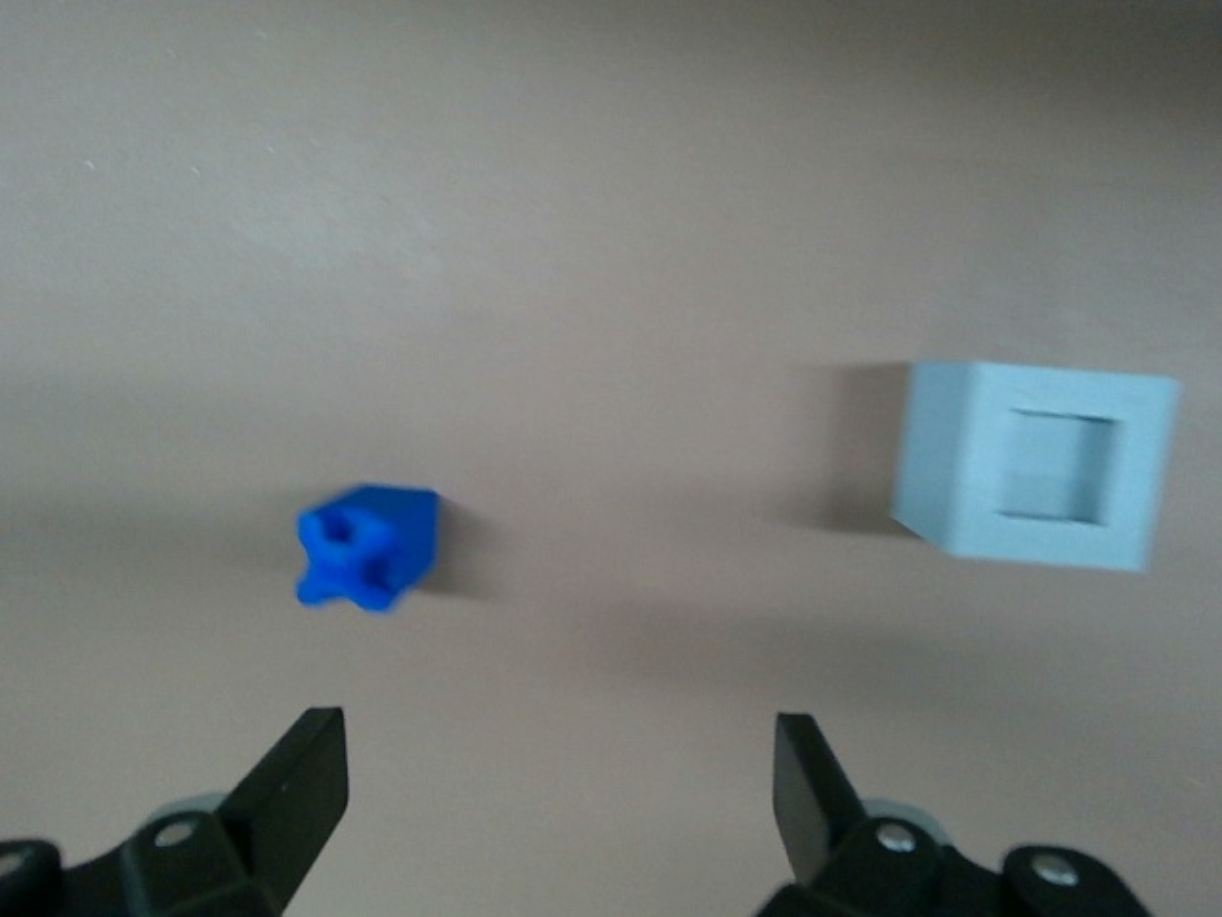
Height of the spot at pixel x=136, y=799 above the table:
0.000 m.
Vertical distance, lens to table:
0.414 m.
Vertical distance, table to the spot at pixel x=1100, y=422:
0.069 m.
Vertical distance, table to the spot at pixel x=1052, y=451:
0.067 m.
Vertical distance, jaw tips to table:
0.268 m.
